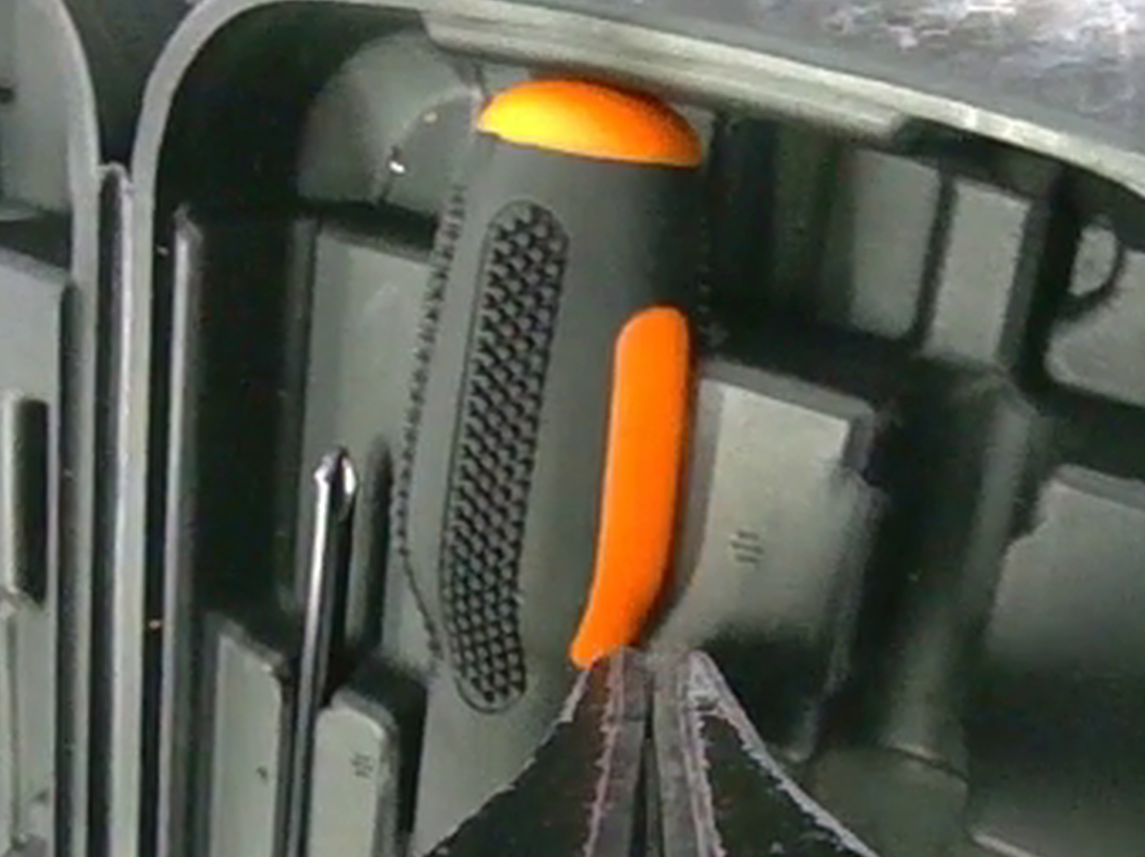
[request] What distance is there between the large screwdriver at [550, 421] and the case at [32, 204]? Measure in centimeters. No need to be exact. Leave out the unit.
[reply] 12
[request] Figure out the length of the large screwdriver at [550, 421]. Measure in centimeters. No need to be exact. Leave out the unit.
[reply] 7
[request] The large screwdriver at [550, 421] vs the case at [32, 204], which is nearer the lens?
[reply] large screwdriver
